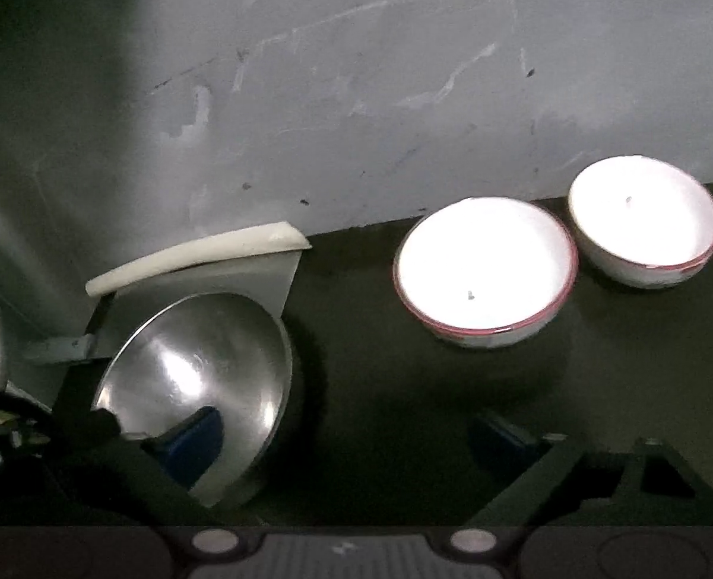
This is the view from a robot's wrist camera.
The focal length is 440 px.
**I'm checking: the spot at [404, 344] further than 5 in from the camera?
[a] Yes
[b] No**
a

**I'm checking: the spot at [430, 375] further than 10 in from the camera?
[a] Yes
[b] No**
b

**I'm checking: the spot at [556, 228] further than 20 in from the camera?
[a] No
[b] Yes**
a

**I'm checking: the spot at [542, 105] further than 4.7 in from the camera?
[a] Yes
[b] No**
a

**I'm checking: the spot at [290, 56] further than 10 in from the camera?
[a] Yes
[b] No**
b

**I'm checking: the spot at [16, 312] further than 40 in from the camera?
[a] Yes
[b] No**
b

